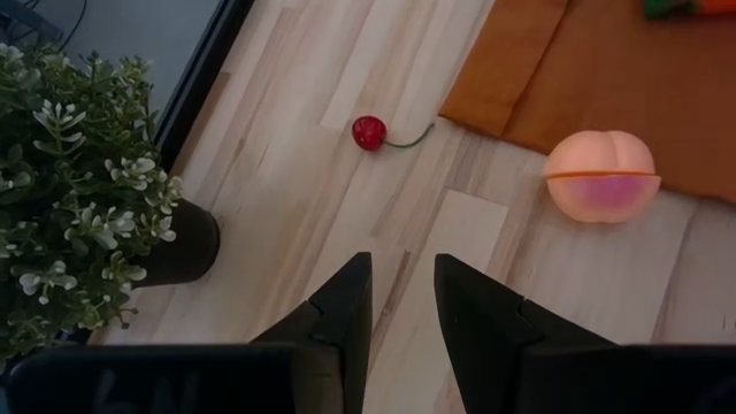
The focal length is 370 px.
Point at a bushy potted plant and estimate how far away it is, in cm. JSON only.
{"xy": [69, 196], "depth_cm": 16.6}
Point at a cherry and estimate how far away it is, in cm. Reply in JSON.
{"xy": [368, 132], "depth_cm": 27.2}
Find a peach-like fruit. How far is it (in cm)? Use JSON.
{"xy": [600, 176], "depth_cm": 18.6}
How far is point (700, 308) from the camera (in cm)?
19.6
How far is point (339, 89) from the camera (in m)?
0.31
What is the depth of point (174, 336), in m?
0.31
